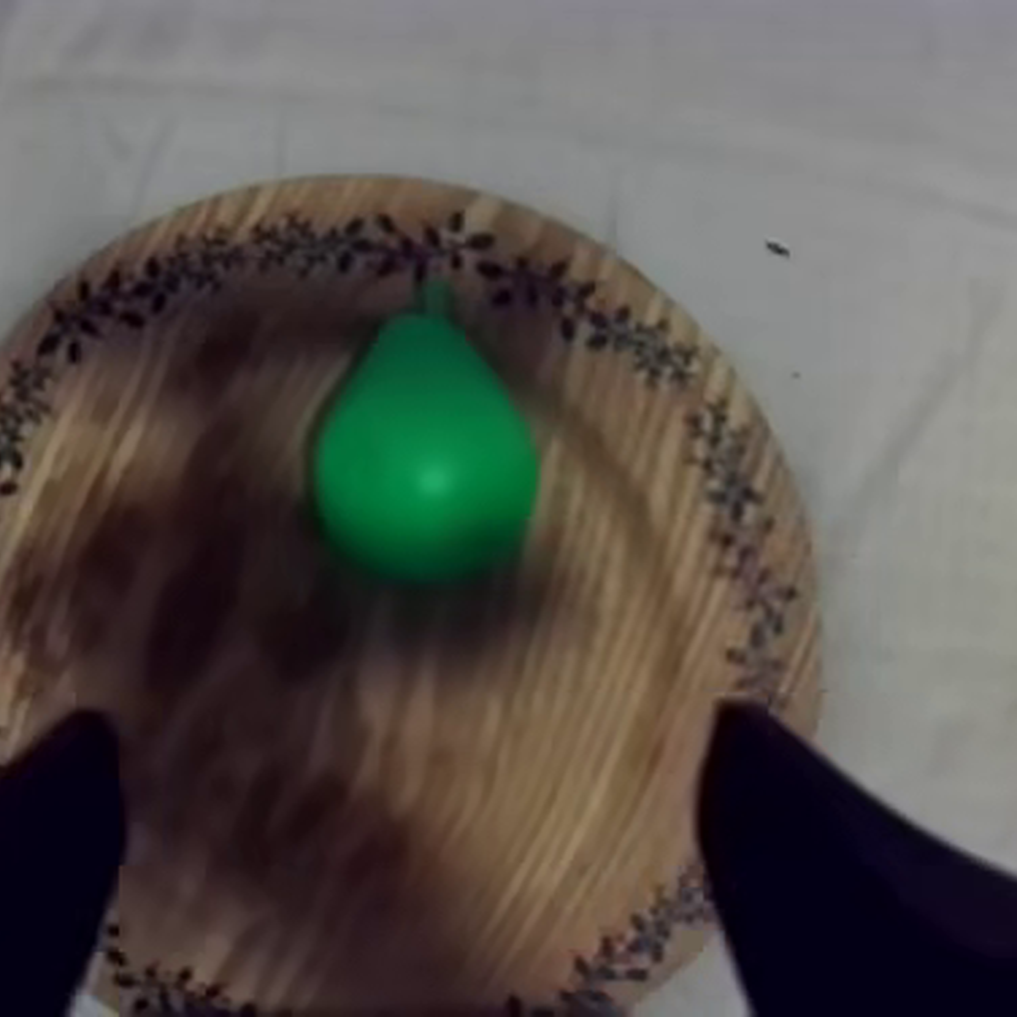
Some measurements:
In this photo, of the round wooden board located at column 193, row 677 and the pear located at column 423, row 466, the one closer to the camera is the pear.
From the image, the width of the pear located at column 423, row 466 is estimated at 0.062 m.
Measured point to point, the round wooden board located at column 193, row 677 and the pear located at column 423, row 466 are 0.117 m apart.
